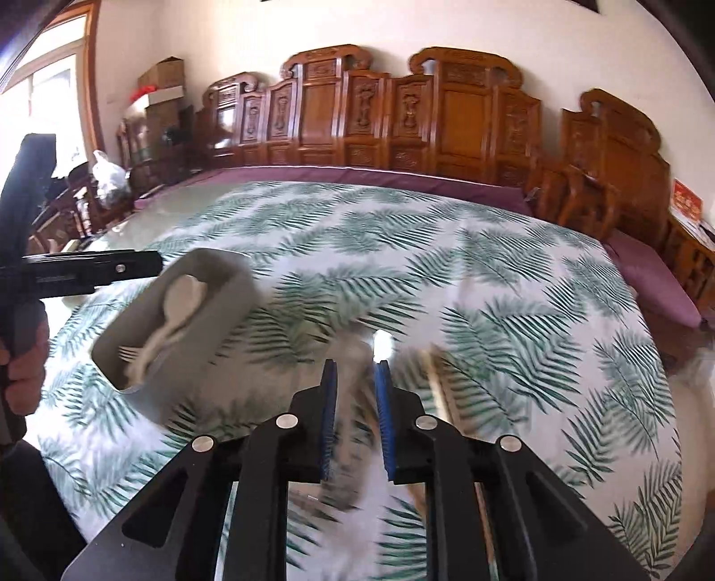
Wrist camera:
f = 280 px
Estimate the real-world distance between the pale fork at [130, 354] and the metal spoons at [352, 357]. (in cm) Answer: 24.9
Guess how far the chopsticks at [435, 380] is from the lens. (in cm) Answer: 23.0
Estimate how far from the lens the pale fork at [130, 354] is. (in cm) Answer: 22.5
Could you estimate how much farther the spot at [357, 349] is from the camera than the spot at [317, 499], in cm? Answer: 10.5
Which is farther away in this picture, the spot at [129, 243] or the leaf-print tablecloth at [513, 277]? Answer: spot at [129, 243]
